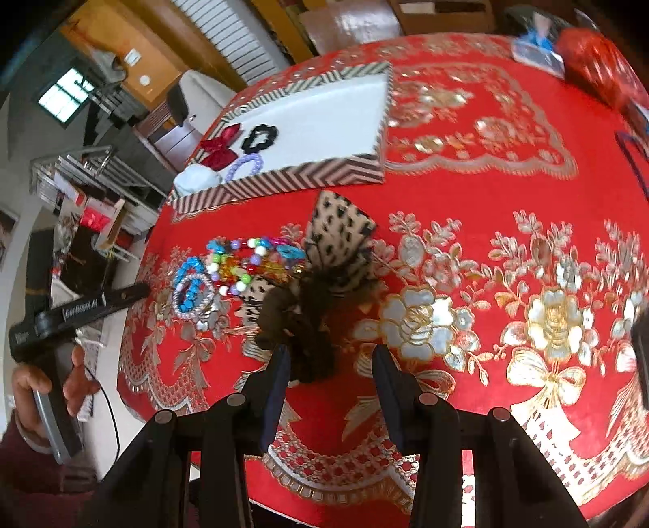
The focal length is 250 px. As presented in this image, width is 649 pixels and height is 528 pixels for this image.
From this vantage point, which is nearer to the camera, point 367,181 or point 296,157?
point 367,181

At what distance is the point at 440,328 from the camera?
0.147m

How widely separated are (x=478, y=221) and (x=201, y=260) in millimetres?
288

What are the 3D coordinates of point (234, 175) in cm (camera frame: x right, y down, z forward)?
(-13.0, -15.8, 30.8)

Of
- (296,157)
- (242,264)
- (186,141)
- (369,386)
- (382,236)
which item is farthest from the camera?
(186,141)

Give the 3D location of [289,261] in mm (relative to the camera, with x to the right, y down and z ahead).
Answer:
(-31, -22, 204)

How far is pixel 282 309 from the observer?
16.9cm

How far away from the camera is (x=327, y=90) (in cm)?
30.1

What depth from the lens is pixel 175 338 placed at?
9.81 inches

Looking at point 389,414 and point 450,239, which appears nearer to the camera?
point 389,414

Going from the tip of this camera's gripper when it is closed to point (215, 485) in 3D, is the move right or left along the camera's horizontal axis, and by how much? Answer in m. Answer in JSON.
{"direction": "left", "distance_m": 0.028}

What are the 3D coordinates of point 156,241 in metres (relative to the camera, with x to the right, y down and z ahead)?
(-0.302, -0.082, 0.363)

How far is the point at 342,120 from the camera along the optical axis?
260 millimetres

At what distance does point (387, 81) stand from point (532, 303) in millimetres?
339

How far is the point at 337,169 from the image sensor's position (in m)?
0.196

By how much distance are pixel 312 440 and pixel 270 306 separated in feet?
0.329

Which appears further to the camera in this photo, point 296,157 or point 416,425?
point 296,157

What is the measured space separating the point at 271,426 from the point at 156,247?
40.7cm

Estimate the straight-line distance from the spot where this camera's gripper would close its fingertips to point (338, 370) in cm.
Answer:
4.2

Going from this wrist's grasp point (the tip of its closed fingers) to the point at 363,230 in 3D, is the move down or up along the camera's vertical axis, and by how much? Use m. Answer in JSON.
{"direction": "up", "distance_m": 0.074}

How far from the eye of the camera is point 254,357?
0.196m

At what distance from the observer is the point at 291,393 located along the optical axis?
17.3 centimetres

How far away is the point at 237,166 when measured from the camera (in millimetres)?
311

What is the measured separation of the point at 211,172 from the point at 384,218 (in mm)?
258

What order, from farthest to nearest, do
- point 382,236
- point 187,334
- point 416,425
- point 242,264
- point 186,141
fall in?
point 186,141
point 187,334
point 242,264
point 382,236
point 416,425

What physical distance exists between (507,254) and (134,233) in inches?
134.44

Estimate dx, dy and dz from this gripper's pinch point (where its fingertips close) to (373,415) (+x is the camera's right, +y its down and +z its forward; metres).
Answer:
(0.029, 0.045, 0.016)
